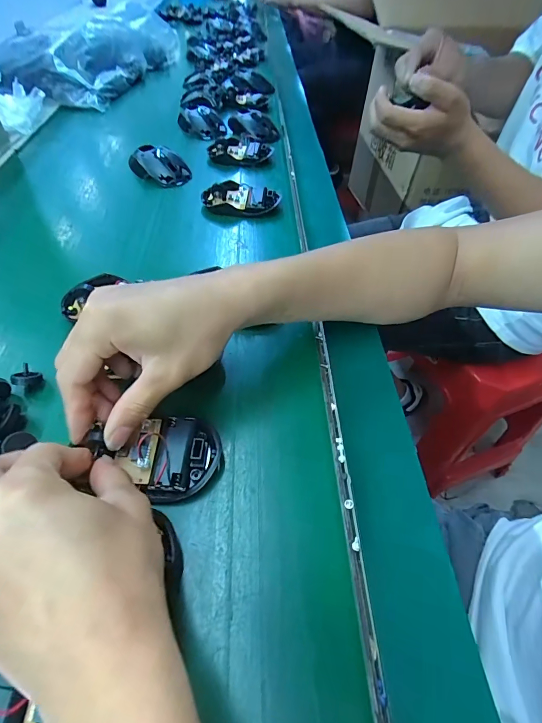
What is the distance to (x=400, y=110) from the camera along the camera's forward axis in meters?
0.431

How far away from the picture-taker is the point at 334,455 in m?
0.250

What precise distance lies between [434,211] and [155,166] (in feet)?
1.778

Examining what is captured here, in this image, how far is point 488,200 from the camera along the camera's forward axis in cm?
46.7

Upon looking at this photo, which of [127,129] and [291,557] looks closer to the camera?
[291,557]

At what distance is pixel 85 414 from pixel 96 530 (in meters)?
0.090

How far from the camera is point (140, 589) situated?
0.141 meters

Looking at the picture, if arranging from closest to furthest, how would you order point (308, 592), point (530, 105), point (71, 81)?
point (308, 592) < point (530, 105) < point (71, 81)

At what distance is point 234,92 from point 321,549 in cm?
81.8

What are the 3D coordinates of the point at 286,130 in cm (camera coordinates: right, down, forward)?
(2.7, -39.3, 61.0)

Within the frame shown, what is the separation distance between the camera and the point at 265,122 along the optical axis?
58.9cm

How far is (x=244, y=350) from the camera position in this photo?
0.304m

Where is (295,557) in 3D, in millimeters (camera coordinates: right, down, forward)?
(14, 114, 210)

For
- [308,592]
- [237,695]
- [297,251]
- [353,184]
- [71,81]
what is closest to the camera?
[237,695]

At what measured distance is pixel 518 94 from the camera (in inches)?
23.36

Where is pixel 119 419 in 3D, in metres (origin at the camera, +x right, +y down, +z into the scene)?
(-0.092, 0.035, 0.218)

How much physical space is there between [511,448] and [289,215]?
2.864 feet

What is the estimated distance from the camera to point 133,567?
14.5cm

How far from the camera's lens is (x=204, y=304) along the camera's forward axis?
209 mm

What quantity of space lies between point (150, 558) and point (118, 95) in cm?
83.8

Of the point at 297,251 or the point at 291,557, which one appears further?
the point at 297,251

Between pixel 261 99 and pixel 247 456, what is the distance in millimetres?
707

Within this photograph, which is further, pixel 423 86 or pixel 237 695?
pixel 423 86
